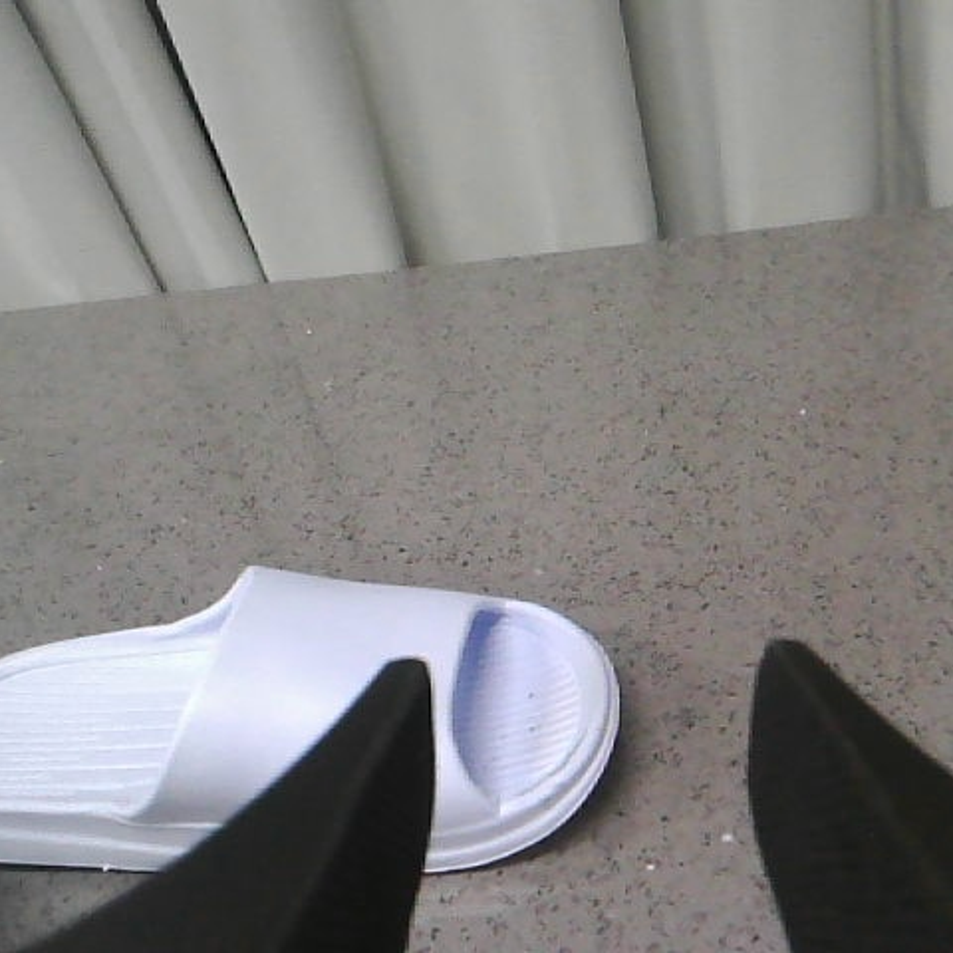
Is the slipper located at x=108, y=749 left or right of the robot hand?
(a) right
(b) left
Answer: (b)
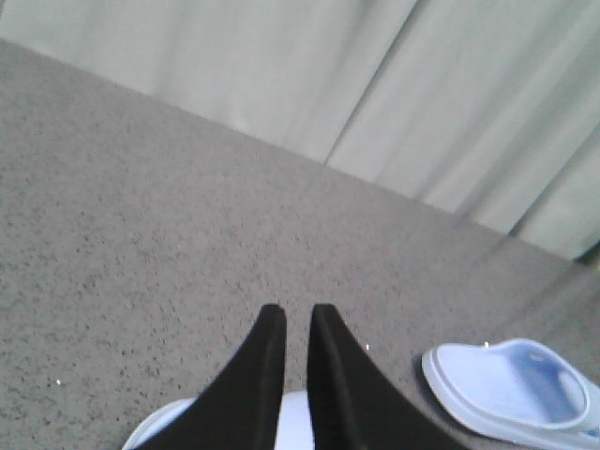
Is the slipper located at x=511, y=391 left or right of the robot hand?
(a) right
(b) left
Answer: (a)
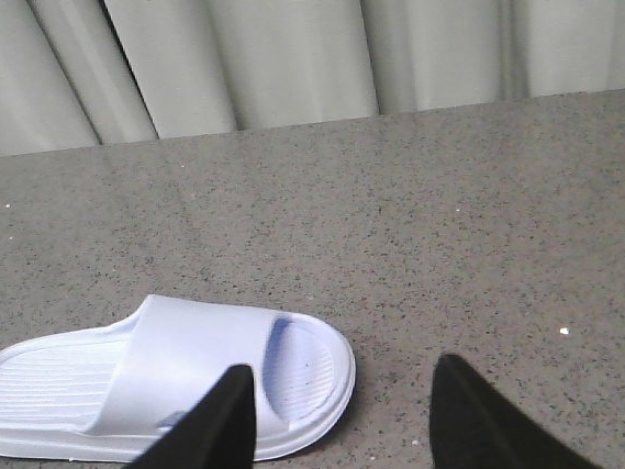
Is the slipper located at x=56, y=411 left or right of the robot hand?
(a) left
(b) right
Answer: (a)
